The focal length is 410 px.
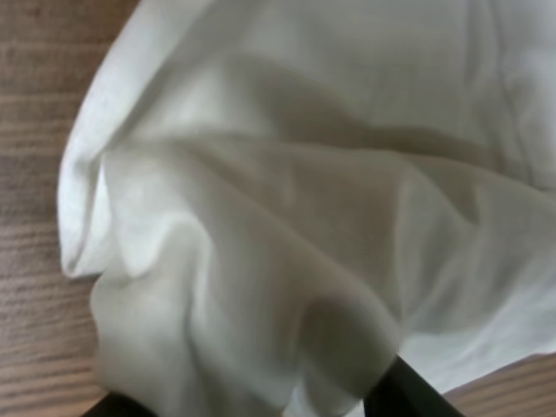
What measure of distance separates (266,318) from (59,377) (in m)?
0.062

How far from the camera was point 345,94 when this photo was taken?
9.2 cm

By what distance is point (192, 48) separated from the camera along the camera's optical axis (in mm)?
77

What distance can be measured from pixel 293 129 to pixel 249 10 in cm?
2.6

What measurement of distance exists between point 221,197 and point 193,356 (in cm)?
3.1

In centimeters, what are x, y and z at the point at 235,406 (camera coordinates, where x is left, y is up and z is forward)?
(0.8, -3.8, 7.7)

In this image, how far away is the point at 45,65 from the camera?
0.240ft

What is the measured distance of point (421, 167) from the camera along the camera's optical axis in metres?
0.101

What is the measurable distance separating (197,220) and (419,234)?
52 millimetres

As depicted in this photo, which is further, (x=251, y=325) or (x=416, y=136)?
(x=416, y=136)

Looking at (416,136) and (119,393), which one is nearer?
(119,393)

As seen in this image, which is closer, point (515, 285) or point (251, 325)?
point (251, 325)

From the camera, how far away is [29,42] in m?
0.071

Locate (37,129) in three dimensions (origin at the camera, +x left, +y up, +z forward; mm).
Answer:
(46, 15, 77)

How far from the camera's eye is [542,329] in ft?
0.417

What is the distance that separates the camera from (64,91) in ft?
0.248

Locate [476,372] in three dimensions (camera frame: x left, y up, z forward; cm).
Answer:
(-6.5, -5.4, 13.2)

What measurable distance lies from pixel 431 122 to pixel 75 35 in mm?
81

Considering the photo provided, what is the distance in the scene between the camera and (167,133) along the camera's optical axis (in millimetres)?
82

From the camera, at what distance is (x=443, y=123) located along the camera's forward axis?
4.07 inches

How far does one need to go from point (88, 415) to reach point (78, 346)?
4.3 centimetres
